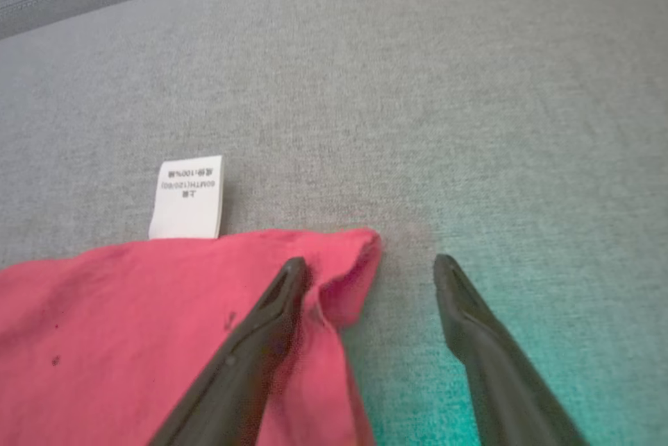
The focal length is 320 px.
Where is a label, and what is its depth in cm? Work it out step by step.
Position in the image: (188, 185)
Endpoints: (186, 159), (186, 237)
Size in the image = 237 - 159 = 78 px
Actual size: about 3.0 cm
Distance from the camera = focal length * actual size / size in the image = 320 * 3.0 / 78 = 12.3 cm
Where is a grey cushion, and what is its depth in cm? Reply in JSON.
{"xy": [525, 124], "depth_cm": 12.7}
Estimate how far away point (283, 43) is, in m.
0.158
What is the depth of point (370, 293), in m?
0.107
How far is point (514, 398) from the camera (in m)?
0.062
